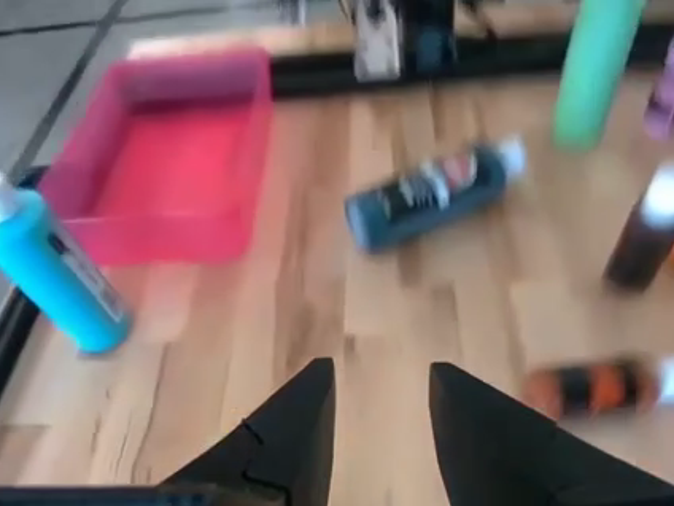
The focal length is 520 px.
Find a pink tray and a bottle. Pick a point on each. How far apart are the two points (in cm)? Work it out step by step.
Pink tray: pixel (151, 182), depth ~ 54.1 cm
Bottle: pixel (15, 229), depth ~ 31.7 cm
Difference in the image plane ~ 7.7 cm
Depth difference = 54.1 - 31.7 = 22.4 cm
Straight-line distance = sqrt(difference in the image plane**2 + depth difference**2) = sqrt(7.7**2 + 22.4**2) = 23.7 cm
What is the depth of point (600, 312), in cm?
38.9
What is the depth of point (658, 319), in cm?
37.9
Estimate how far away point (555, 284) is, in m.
0.41
